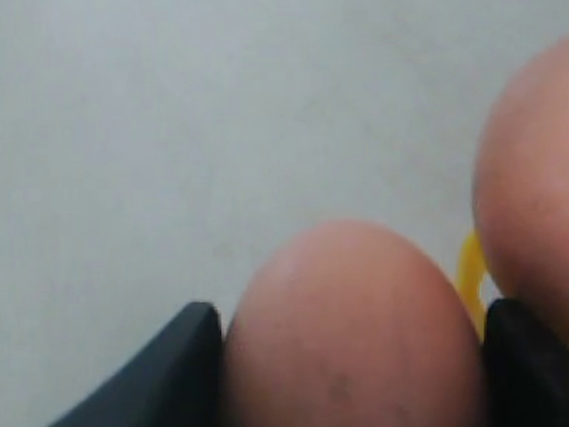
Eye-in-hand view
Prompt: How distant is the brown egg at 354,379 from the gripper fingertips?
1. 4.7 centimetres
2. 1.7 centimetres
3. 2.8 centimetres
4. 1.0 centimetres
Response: 3. 2.8 centimetres

